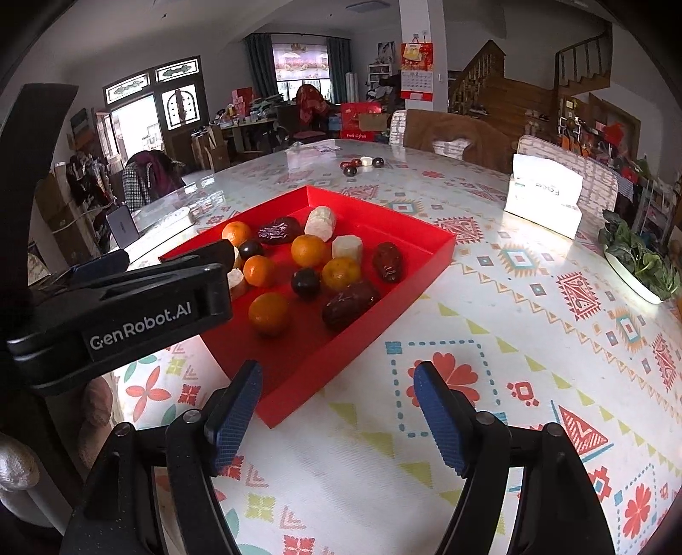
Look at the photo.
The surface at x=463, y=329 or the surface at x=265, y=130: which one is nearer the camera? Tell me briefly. The nearer one is the surface at x=463, y=329.
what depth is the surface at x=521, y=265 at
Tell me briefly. Maybe 25.4 centimeters.
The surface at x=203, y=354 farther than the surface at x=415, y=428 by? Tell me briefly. 5.3 centimeters farther.
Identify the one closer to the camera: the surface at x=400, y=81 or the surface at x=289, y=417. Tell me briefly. The surface at x=289, y=417, I think.
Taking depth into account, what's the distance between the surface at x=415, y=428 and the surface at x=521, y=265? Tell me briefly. Roughly 23.7 centimeters in a straight line.
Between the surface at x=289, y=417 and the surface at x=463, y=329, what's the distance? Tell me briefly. ~15.1 centimeters
